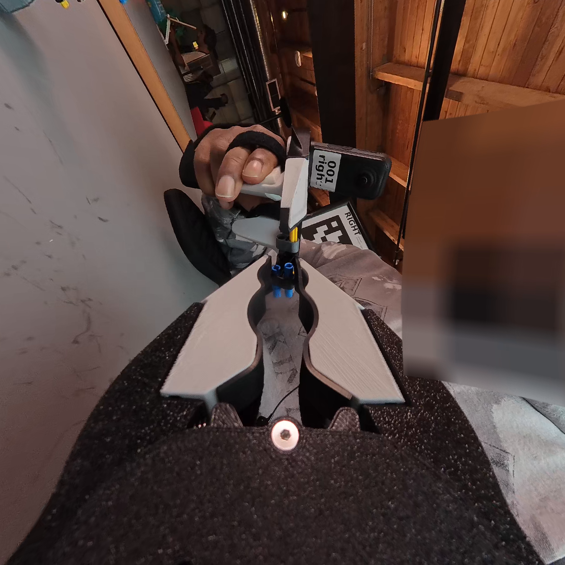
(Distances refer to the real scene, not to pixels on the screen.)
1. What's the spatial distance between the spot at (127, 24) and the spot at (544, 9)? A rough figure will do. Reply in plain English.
Straight-line distance, the spot at (127, 24) to the spot at (544, 9): 3.1 m.
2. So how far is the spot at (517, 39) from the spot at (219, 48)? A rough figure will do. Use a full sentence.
The spot at (517, 39) and the spot at (219, 48) are 4.7 m apart.
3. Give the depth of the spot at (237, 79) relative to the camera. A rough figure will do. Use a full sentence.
Along the camera's viewing axis, the spot at (237, 79) is 4.9 m out.
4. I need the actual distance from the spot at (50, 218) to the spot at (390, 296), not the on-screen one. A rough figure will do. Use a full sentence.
The segment joining the spot at (50, 218) and the spot at (390, 296) has a length of 0.3 m.
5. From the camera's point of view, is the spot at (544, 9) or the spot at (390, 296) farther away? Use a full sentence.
As for the spot at (390, 296) and the spot at (544, 9), the farther away is the spot at (544, 9).
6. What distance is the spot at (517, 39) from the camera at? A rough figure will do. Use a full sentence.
From the viewpoint of this photo, the spot at (517, 39) is 2.0 m away.
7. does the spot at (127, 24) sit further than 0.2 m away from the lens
Yes.
